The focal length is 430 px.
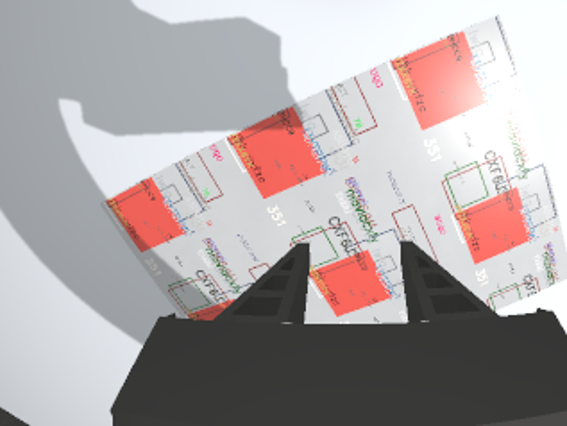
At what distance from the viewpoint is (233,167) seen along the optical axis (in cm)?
27.6

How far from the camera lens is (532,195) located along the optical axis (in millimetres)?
257

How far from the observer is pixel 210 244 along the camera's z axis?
30.7cm

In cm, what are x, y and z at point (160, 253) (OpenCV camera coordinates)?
(-9.3, 3.1, 31.7)

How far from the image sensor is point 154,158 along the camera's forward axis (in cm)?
28.1

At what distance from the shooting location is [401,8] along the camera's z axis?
21.6cm

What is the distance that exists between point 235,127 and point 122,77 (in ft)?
0.269

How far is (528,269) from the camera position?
11.20 inches

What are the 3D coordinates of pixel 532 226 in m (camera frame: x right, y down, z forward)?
(0.172, 0.013, 0.268)

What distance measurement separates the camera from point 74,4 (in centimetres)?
23.9

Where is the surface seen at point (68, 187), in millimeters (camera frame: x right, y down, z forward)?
(-163, -16, 303)

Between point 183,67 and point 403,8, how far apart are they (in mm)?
135

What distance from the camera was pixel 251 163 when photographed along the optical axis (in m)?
0.273

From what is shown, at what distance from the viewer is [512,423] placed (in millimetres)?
66
